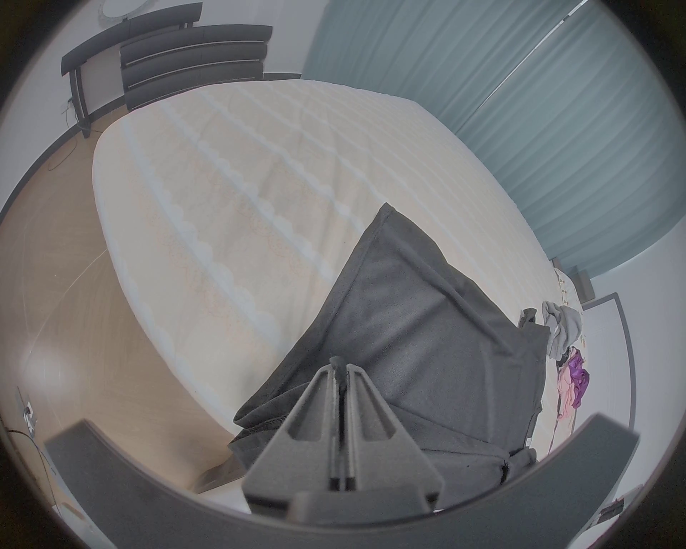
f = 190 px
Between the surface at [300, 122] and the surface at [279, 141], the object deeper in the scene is the surface at [300, 122].
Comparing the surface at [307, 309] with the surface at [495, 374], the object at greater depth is the surface at [495, 374].
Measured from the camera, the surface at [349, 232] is 212mm away.
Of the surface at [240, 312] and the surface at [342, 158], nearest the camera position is the surface at [240, 312].
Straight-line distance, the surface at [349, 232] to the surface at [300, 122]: 248mm.
